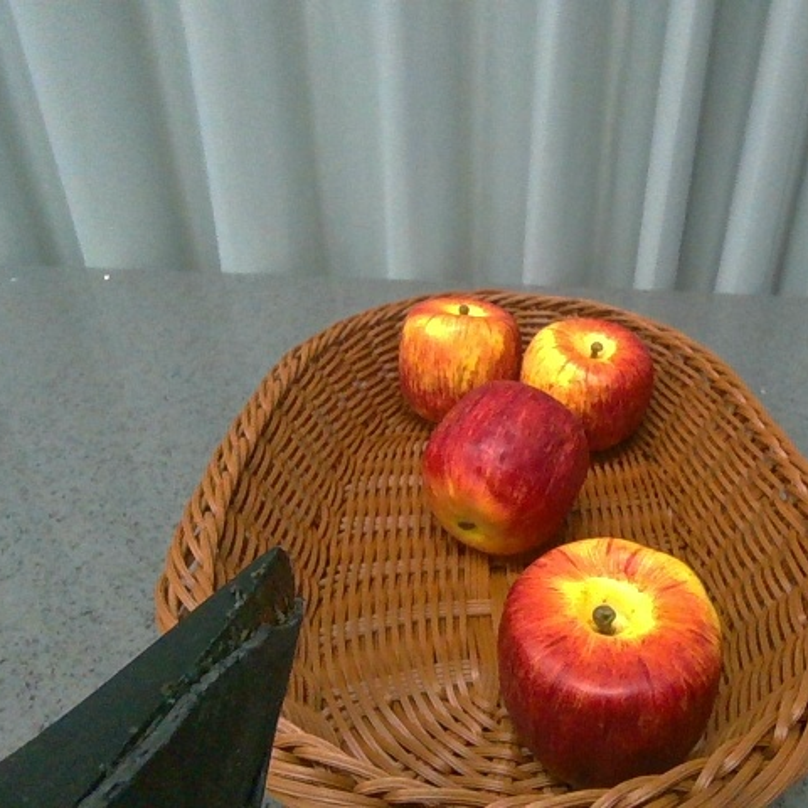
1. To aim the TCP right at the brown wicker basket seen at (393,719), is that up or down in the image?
Down.
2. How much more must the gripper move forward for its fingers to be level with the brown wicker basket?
6.8 cm.
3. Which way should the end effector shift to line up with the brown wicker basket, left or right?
Left.
